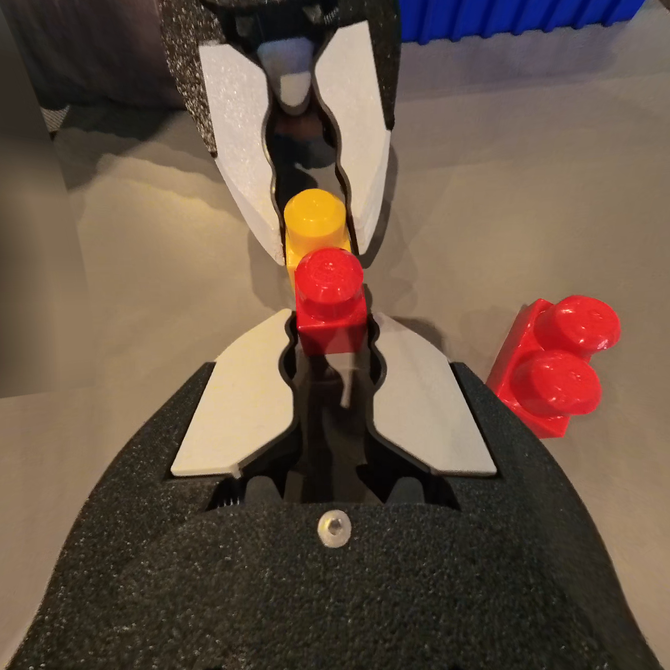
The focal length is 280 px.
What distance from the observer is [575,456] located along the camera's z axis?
0.136 meters

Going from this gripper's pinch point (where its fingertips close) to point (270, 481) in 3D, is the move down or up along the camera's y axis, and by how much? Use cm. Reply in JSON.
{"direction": "down", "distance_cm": 4.1}

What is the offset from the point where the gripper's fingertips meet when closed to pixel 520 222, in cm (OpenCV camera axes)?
(12.6, -6.6, 4.8)

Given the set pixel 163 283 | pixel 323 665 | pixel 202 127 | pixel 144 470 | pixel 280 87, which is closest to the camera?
pixel 323 665

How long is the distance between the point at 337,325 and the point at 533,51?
35.8cm

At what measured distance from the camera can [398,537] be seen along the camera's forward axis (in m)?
0.047

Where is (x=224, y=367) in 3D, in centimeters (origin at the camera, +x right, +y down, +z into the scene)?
(-3.6, 1.0, 9.1)

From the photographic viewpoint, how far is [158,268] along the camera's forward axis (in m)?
0.176

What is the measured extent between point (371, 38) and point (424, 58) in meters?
0.208

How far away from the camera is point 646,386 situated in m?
0.148

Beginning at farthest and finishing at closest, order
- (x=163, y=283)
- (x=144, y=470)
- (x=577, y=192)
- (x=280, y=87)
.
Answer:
(x=577, y=192)
(x=163, y=283)
(x=280, y=87)
(x=144, y=470)

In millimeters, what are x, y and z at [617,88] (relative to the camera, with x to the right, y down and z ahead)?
(247, -215, 245)

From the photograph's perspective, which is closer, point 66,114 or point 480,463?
point 480,463

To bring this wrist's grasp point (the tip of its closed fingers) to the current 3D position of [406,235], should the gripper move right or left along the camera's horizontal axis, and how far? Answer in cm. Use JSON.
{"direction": "right", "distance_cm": 4.8}

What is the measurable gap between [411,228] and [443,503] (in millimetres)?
169

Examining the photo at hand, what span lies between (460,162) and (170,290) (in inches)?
8.80

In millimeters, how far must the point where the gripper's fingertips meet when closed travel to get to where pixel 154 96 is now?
238

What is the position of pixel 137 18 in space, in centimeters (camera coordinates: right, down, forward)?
(-12.5, -20.0, 17.8)

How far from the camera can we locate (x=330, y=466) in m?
0.135

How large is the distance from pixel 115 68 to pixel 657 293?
0.390 metres

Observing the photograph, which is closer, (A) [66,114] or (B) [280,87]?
(B) [280,87]

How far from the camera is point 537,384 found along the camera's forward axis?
0.114 m

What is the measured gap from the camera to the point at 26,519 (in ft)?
0.413

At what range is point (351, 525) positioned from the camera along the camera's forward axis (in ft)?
0.162

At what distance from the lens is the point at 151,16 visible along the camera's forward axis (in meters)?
0.177

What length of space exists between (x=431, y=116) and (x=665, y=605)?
1.044 feet

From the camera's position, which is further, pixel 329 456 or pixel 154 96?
pixel 154 96
